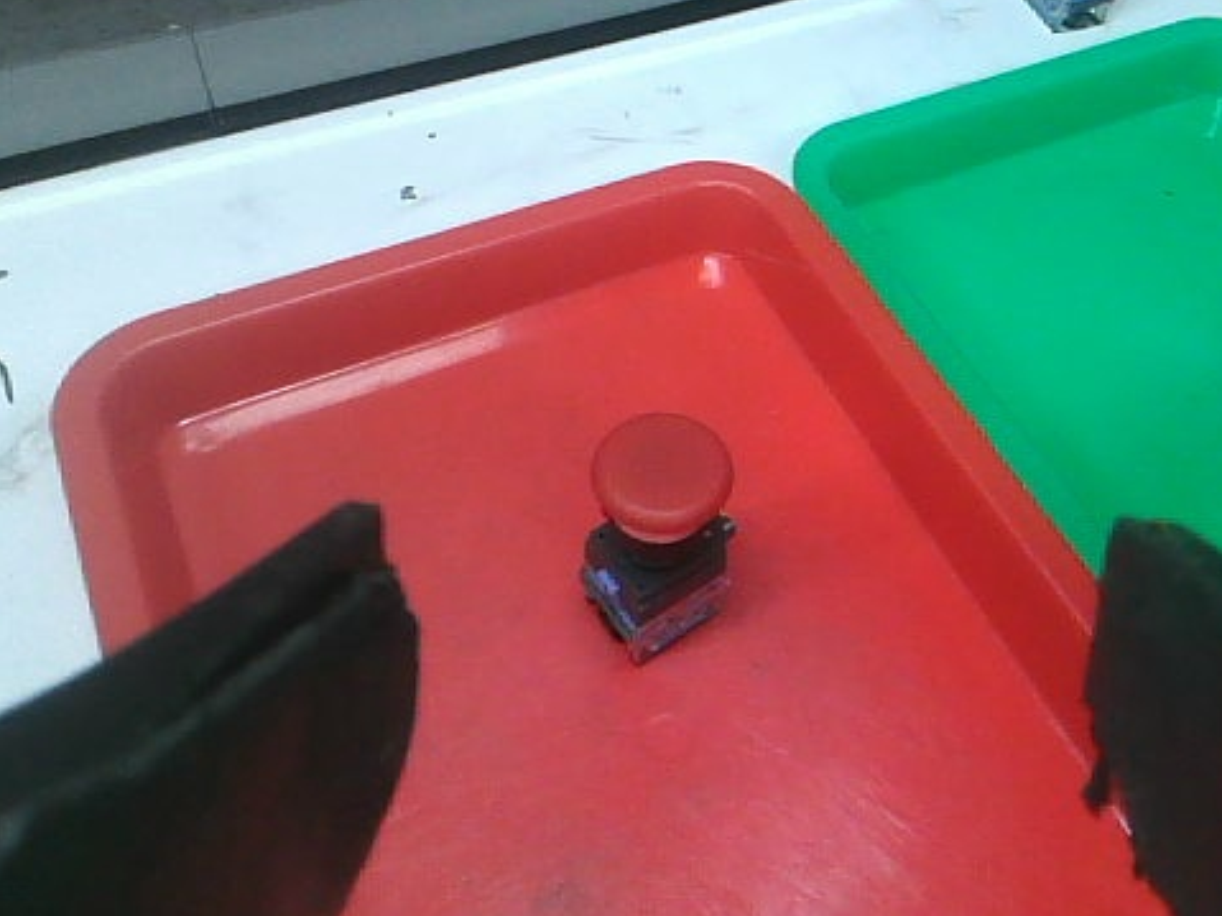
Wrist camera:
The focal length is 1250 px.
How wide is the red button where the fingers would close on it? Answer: 3.6 cm
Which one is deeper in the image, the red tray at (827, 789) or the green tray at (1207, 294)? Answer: the green tray
